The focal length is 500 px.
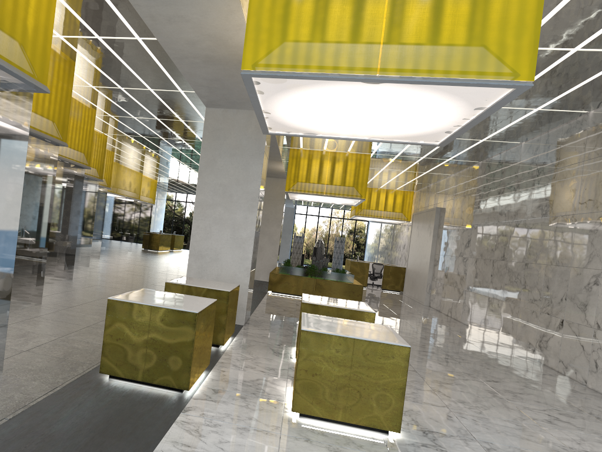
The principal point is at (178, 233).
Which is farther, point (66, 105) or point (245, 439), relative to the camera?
point (66, 105)

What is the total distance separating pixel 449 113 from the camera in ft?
21.7

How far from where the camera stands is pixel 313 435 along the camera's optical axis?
5869 millimetres

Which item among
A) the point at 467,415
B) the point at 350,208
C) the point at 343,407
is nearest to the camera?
the point at 343,407

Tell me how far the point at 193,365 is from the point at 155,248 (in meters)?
36.0

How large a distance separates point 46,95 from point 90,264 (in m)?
13.5

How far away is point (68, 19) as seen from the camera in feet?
31.2

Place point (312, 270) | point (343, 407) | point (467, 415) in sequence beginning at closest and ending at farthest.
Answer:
point (343, 407) < point (467, 415) < point (312, 270)

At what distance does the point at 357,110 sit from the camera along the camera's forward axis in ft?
23.0

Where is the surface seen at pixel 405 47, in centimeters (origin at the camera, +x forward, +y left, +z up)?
(551, -250, 204)

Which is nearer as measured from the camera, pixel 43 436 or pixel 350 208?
pixel 43 436

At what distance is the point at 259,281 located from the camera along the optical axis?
84.5ft

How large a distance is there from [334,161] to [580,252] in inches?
377

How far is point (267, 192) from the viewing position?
26041 mm

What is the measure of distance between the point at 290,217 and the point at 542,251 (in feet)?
115

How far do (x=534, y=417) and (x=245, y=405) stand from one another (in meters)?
4.66

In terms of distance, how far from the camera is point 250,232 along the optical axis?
12516mm

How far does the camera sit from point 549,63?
8891 mm

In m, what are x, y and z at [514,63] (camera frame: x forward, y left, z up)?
(5.25, -3.52, 1.78)

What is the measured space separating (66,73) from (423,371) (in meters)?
10.0

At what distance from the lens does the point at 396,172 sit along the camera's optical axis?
23.0m

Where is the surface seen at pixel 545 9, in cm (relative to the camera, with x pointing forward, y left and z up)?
(707, -517, 316)

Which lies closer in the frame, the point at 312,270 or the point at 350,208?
the point at 312,270
